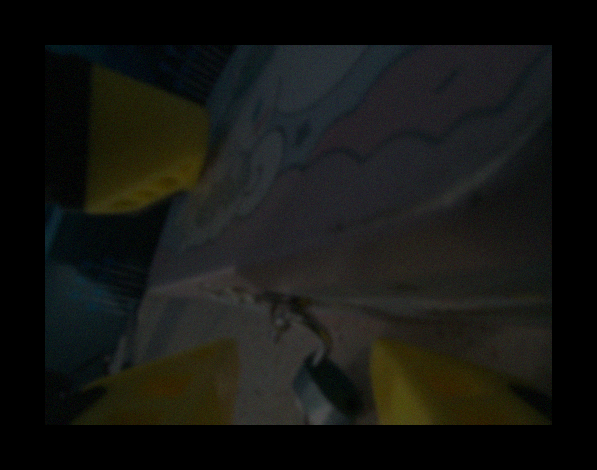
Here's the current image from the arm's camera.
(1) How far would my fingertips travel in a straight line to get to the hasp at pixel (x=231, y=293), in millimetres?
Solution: 28
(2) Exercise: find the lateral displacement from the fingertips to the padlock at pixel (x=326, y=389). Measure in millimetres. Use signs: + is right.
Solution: +8
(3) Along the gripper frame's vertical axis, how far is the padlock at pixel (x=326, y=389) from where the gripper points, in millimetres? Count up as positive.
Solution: -20
